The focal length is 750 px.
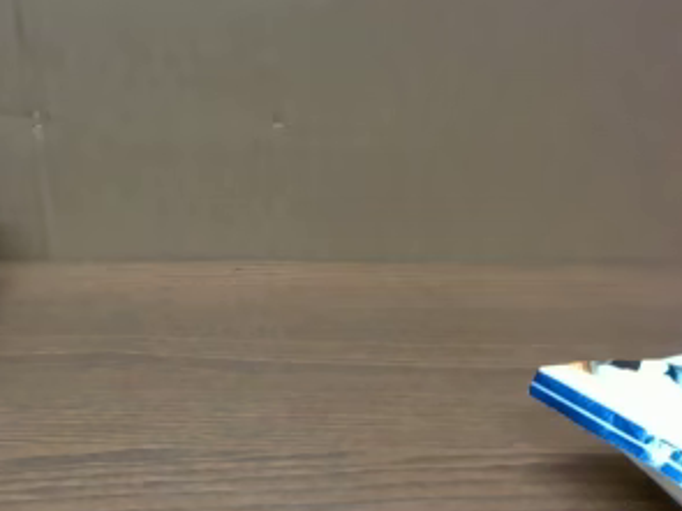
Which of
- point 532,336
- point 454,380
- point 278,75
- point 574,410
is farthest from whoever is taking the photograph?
point 278,75

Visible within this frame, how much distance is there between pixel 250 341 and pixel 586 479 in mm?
222

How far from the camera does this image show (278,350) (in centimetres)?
50.0

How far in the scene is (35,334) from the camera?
0.50m

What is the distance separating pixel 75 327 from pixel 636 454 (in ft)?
1.17

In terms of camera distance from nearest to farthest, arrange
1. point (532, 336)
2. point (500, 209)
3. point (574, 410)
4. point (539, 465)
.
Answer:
1. point (574, 410)
2. point (539, 465)
3. point (532, 336)
4. point (500, 209)

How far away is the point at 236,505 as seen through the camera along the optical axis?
1.174 feet

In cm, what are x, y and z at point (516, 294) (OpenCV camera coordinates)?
(13.0, 3.1, 60.2)

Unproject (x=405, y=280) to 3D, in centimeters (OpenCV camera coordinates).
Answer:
(4.9, 2.1, 61.3)

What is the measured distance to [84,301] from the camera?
1.797 ft

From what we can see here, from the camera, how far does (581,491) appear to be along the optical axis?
0.39m

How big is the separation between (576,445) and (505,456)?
0.04 m

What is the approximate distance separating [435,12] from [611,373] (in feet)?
1.05

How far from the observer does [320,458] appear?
0.40m

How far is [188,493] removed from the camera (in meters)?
0.36

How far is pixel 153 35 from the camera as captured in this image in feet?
1.86

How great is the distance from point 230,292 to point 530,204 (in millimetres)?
257

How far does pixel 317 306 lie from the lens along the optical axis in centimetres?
56.2

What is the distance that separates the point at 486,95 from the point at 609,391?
308 mm

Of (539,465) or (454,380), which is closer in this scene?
(539,465)

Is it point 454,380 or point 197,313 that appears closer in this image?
point 454,380

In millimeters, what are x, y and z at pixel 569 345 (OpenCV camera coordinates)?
(150, 61, 533)
